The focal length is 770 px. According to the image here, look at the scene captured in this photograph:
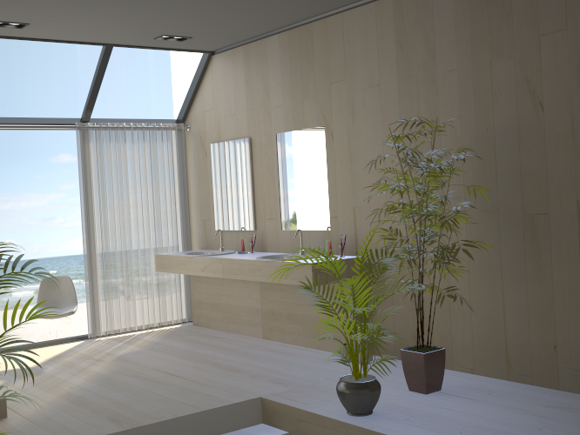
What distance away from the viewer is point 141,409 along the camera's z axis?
482 centimetres

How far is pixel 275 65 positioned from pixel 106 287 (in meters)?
2.71

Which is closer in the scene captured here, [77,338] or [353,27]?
[353,27]

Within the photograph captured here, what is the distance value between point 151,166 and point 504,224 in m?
3.93

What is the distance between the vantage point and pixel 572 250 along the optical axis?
4744 mm

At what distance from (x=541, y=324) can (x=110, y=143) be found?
438cm

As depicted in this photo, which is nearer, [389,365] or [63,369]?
[389,365]

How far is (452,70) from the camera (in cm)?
534

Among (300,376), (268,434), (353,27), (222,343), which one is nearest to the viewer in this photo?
(268,434)

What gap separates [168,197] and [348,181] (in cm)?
240

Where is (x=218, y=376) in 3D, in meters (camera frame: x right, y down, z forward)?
(-0.53, 1.16, 5.63)

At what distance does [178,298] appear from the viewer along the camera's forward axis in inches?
312

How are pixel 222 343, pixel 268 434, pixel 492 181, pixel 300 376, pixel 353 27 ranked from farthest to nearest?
pixel 222 343
pixel 353 27
pixel 300 376
pixel 492 181
pixel 268 434

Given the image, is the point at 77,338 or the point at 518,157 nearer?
the point at 518,157

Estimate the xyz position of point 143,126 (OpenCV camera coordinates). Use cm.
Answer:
(-148, -92, 767)

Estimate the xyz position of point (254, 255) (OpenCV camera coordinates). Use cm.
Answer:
(-32, 34, 684)

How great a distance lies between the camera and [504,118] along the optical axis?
5.04m

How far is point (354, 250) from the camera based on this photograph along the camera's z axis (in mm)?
6200

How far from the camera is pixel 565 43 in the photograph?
15.4 feet

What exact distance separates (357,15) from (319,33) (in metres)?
0.46

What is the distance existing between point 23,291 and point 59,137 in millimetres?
3550

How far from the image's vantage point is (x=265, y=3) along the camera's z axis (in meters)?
5.80

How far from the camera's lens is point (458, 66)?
17.4 ft
